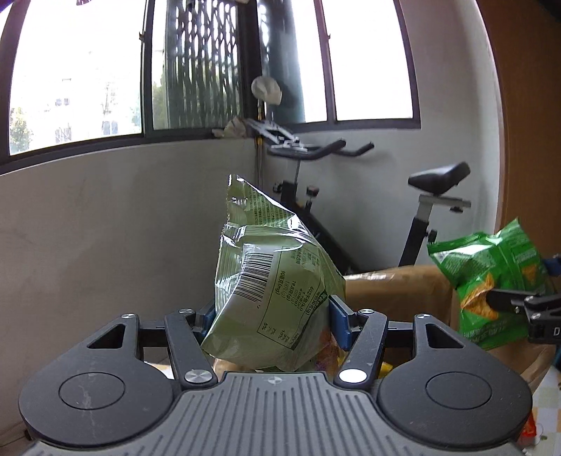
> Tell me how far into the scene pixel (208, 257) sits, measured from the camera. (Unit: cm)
Pixel (208, 257) sits about 129.2 cm away.
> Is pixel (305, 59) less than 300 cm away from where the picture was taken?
yes
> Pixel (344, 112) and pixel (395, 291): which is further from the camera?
pixel (344, 112)
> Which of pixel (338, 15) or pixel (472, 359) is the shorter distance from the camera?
Looks like pixel (472, 359).
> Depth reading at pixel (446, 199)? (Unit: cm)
About 76.4 cm from the camera.
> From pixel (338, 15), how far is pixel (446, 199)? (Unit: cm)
About 122.7 cm apart.
